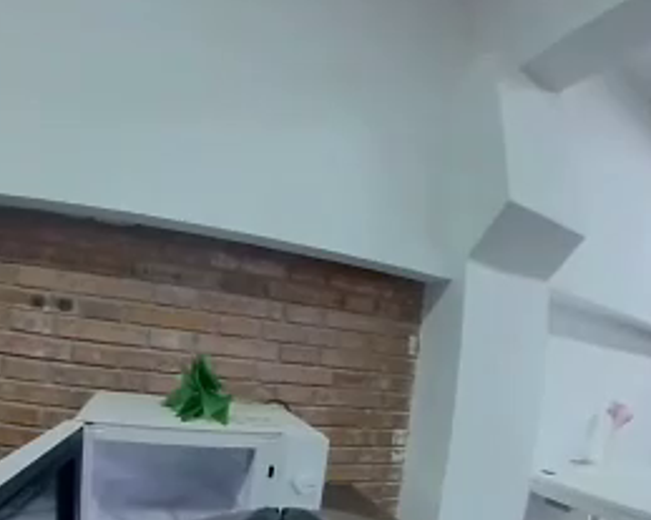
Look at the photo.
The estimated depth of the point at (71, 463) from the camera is 40cm.
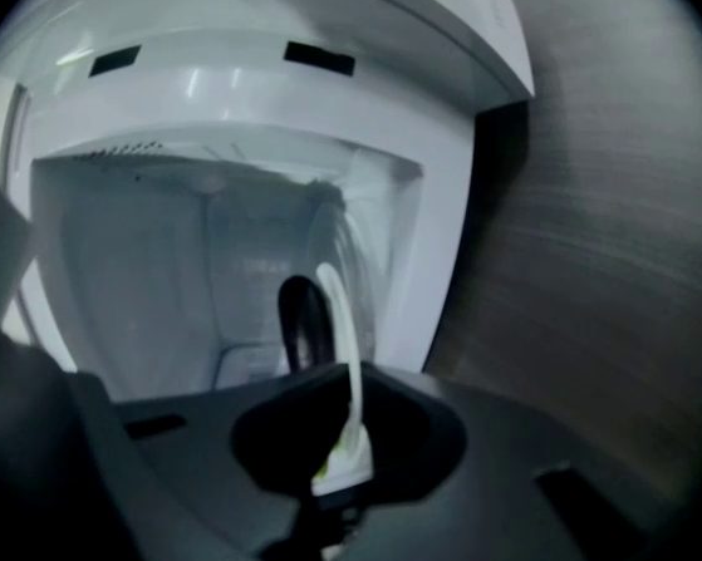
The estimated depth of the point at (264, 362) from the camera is 31cm.
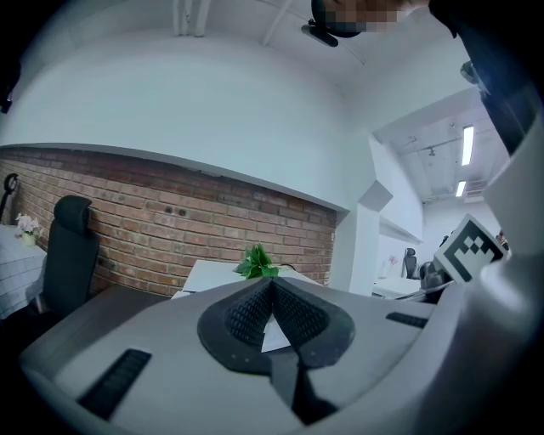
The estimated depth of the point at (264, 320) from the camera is 9cm.
